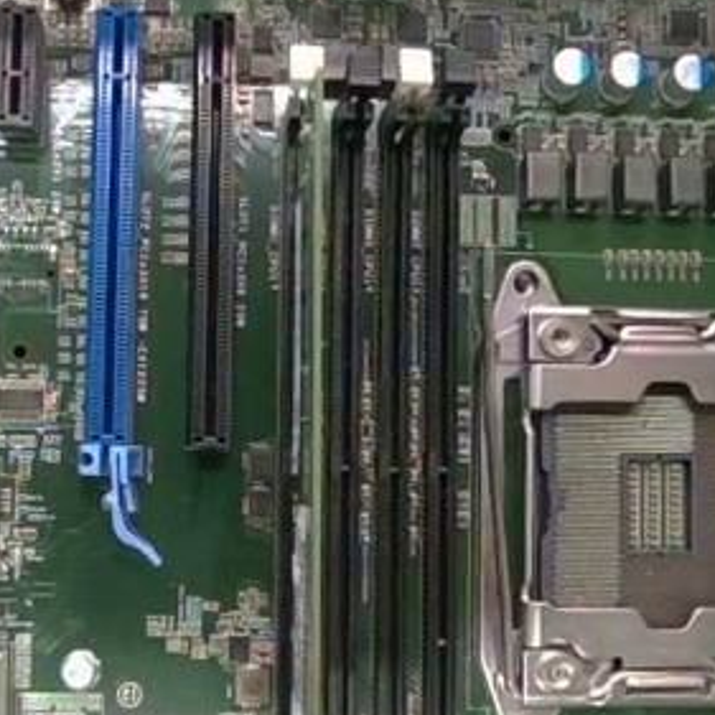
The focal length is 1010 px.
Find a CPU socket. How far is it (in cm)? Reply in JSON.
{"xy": [670, 566], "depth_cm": 21.3}
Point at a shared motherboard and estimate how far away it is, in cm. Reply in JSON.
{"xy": [393, 296], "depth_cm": 21.4}
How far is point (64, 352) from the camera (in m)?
0.21
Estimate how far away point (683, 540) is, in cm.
21.3
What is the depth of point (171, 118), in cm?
21.5
